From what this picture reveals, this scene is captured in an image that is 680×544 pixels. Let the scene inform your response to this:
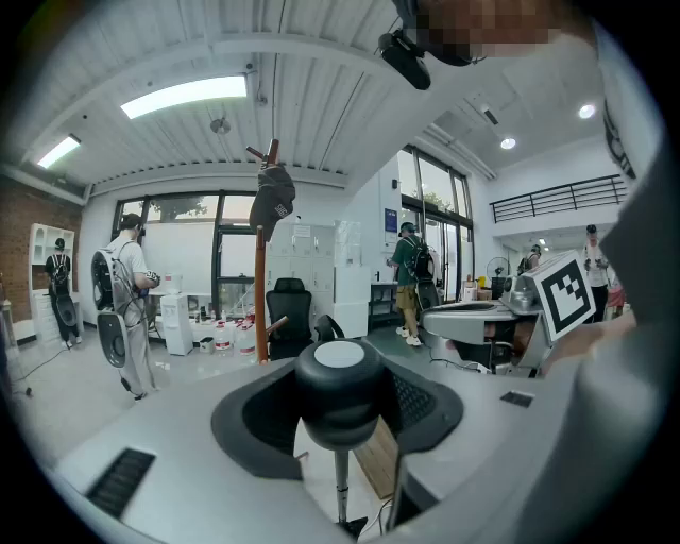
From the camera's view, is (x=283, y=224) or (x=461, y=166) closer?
(x=283, y=224)

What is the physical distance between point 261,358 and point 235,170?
283.1 cm

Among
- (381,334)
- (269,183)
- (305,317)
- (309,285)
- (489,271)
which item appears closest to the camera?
(269,183)

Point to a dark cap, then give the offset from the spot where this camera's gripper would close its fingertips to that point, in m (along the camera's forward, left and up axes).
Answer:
(273,192), offset (0.338, 0.216, 0.299)

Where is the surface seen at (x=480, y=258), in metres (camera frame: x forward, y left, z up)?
(4.412, -4.785, 0.431)

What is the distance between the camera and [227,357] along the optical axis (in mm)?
1845

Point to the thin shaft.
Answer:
(342, 491)

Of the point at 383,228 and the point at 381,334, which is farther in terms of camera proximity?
the point at 383,228

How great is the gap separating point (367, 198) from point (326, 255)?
155.6cm

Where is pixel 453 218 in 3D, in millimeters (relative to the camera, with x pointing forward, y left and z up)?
(4146, -3430, 1618)

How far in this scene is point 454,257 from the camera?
4.204 m

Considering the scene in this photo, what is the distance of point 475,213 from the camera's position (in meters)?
4.573

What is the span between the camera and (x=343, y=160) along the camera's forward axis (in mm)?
2213

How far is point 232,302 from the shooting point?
97.18 inches

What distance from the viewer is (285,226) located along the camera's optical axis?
198.8cm

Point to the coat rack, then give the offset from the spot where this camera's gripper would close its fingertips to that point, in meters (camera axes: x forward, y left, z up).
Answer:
[259, 281], offset (0.382, 0.273, 0.021)

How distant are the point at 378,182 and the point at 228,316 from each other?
381.8 centimetres

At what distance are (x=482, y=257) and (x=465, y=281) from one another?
1.287 meters

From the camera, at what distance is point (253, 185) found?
2.338 meters

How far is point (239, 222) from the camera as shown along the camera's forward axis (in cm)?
248.5
